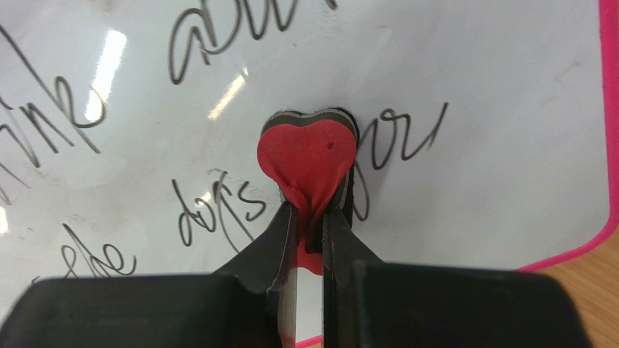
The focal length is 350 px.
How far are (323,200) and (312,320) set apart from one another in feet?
0.350

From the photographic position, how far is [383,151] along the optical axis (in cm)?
15.1

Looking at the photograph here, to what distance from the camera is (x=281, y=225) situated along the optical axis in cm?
11.7

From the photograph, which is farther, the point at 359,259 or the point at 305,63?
the point at 305,63

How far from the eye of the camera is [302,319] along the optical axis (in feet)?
0.673

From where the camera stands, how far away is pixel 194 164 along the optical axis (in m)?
0.149

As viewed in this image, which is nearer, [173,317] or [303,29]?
[173,317]

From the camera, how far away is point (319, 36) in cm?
12.6

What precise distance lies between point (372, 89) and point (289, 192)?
53 millimetres

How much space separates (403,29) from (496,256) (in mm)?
123

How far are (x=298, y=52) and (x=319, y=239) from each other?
0.073 m

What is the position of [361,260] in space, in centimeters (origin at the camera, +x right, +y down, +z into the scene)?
(1.3, 2.2, 8.8)

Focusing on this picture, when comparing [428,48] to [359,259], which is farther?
[428,48]

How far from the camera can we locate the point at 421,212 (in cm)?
16.6

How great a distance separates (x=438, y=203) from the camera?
164 millimetres

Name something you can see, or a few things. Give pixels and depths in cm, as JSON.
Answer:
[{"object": "red heart-shaped eraser", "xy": [305, 154], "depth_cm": 12.8}]

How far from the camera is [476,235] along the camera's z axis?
17.2 cm

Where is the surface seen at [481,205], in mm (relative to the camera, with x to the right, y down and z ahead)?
(82, 15, 165)
